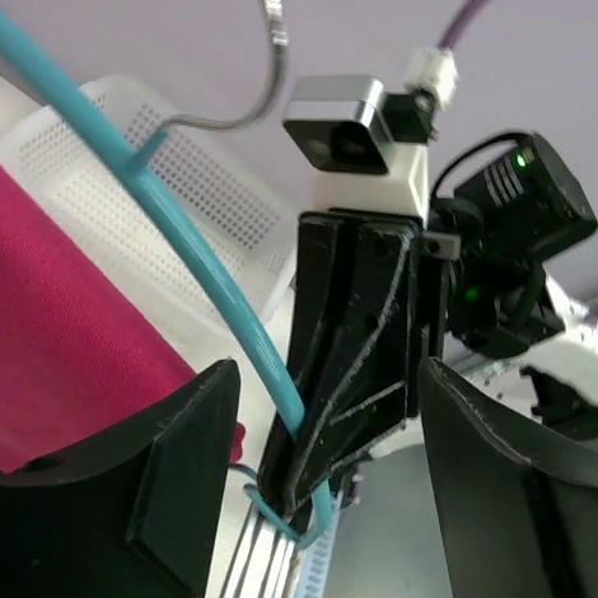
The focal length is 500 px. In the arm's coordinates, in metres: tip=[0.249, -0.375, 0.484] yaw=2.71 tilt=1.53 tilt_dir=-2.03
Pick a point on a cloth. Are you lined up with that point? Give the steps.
Cloth: pixel (32, 355)
Going straight down, the gripper lands at: (39, 575)
Error right in the picture ≈ -0.075 m
Error up in the picture ≈ 0.044 m
Picture right, in the arm's axes = (cos(yaw), sin(yaw)) = (cos(2.71), sin(2.71)) = (-0.908, 0.418)
Picture up, in the arm's axes = (-sin(yaw), cos(yaw)) = (-0.418, -0.908)
Move = error right × picture right + error up × picture up = -0.075 × (-0.908, 0.418) + 0.044 × (-0.418, -0.908) = (0.050, -0.071) m
New position = tip + move = (0.249, -0.375) + (0.050, -0.071) = (0.299, -0.446) m
Length of the move = √(0.050² + (-0.071)²) = 0.087 m
Lined up (within 0.02 m)? 0.087 ≥ 0.02, so no
